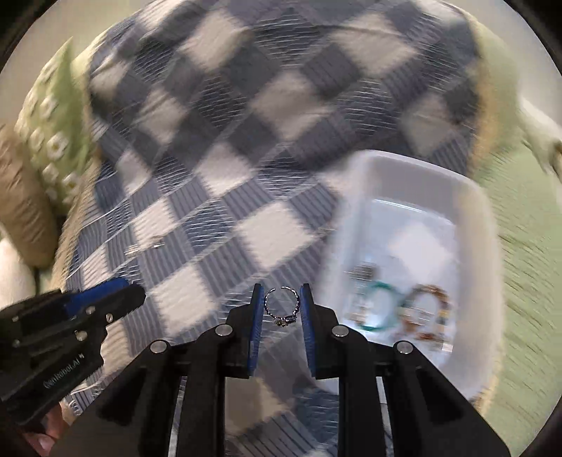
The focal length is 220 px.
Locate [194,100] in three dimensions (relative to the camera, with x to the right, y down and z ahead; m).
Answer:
(-0.122, -0.193, 0.252)

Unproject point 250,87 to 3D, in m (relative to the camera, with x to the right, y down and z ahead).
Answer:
(-0.038, -0.194, 0.238)

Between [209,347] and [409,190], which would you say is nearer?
[209,347]

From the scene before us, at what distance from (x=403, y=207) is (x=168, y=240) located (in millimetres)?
360

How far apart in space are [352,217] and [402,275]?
110 mm

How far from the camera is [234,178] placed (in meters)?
0.342

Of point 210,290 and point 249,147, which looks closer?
point 210,290

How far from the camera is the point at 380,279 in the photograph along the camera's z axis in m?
0.243

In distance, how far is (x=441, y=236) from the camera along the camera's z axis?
0.832ft

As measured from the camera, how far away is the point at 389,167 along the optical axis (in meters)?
0.258

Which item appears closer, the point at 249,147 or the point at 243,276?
the point at 243,276

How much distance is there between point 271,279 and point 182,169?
25.0 centimetres

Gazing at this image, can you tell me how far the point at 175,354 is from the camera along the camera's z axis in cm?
6.4

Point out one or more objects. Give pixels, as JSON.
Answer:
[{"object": "brown beaded bracelet", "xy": [430, 309]}, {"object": "tan cushion", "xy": [21, 197]}, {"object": "silver ring", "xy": [281, 304]}, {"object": "white tray", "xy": [474, 224]}]

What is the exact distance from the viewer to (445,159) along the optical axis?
243 mm

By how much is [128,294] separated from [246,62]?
28.4cm

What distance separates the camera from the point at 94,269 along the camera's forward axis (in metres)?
0.288

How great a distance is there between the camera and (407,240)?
0.261 m
